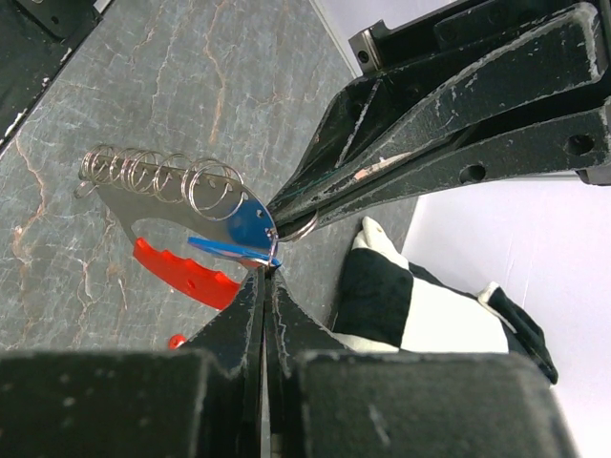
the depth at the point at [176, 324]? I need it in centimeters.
45.8 cm

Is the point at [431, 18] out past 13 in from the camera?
no

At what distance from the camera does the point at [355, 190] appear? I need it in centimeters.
16.2 cm

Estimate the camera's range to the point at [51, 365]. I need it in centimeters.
3.2 cm

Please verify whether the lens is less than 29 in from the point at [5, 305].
yes

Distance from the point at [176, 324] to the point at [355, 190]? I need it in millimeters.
361 mm

